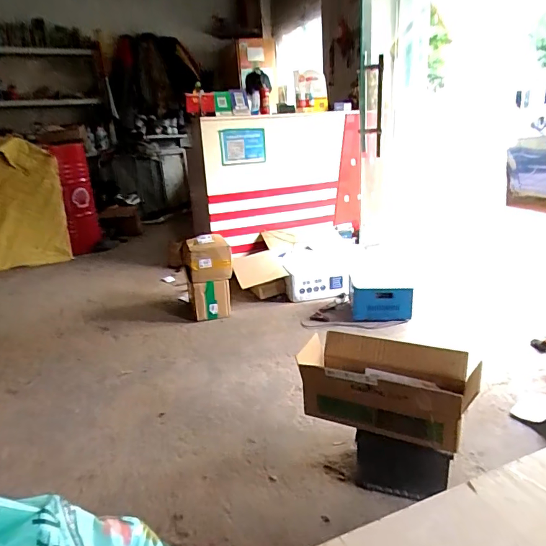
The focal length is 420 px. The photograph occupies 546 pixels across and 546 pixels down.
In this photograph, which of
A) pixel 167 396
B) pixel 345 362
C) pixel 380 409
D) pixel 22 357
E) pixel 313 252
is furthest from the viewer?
pixel 313 252

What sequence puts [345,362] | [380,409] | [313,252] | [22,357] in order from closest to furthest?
[380,409] → [345,362] → [22,357] → [313,252]

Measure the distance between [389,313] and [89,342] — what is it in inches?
56.59

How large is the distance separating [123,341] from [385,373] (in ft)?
4.539

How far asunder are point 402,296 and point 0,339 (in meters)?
2.011

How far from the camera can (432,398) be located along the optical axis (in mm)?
920

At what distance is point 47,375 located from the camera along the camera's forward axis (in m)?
1.808

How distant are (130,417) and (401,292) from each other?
47.50 inches

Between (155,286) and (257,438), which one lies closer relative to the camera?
(257,438)

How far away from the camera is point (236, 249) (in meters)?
2.788

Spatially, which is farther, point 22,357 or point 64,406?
point 22,357

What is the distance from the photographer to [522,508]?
541 mm

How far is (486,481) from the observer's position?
0.582m

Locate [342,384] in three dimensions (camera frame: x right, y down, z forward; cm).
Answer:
(17.0, 27.4, 104.1)

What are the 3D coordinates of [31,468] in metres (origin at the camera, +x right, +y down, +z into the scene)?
(-0.768, 0.623, 1.348)

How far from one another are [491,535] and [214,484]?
836 mm

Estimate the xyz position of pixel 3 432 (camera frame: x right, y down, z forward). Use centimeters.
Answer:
(-92.7, 55.0, 145.6)

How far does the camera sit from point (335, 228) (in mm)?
2808

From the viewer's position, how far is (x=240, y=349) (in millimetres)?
1832

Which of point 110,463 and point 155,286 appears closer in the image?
point 110,463

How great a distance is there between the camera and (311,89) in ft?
7.192

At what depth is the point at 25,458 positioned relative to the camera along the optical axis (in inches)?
54.29

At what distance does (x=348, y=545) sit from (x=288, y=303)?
172.9 cm
